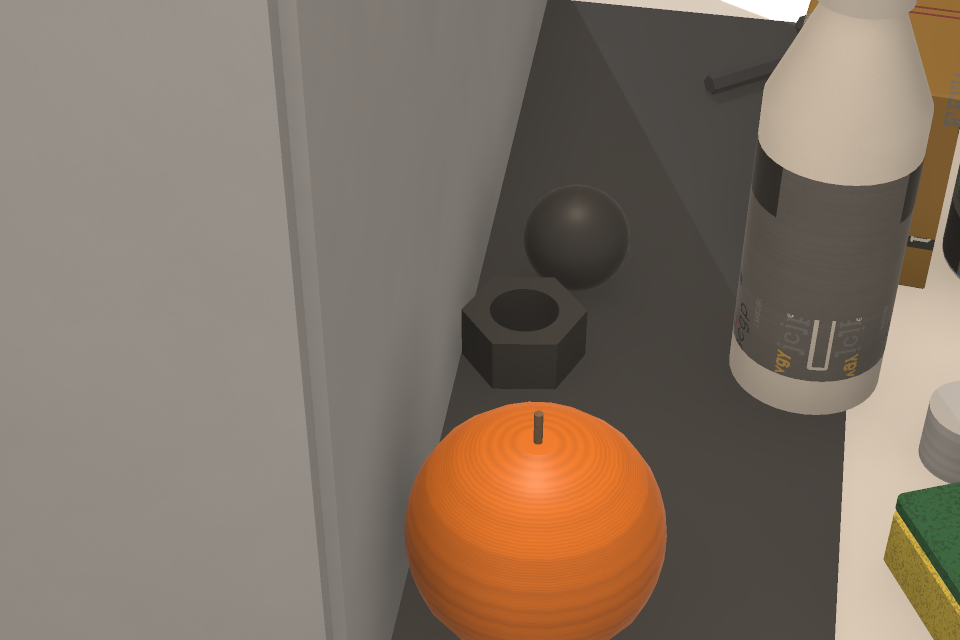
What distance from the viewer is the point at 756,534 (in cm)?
49.1

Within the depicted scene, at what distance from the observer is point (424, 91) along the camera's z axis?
0.429 metres

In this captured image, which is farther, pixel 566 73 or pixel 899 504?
pixel 566 73

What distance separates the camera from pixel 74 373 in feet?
1.098

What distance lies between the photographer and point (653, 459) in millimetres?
518

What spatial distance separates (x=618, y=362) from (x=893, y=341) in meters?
0.103

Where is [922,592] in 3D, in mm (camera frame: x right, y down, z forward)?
(130, 80, 459)

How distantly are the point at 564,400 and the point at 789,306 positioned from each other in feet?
0.278

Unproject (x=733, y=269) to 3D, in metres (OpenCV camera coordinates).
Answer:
(0.098, -0.020, 0.602)

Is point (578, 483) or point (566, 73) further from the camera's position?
point (566, 73)

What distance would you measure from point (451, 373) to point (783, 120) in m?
0.144

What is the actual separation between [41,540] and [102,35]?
141 millimetres

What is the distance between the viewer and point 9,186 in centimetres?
30.6

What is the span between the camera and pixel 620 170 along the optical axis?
2.158ft

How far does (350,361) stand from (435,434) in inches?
6.22

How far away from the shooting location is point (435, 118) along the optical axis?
1.485 ft

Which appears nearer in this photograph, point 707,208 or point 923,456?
point 923,456

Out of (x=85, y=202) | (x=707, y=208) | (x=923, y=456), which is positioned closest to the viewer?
(x=85, y=202)

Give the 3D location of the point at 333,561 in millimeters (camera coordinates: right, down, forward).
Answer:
(-35, 57, 369)

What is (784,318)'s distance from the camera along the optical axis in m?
0.515

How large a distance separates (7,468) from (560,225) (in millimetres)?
260

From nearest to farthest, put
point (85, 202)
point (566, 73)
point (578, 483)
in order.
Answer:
1. point (85, 202)
2. point (578, 483)
3. point (566, 73)

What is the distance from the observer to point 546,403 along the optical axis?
0.445 meters
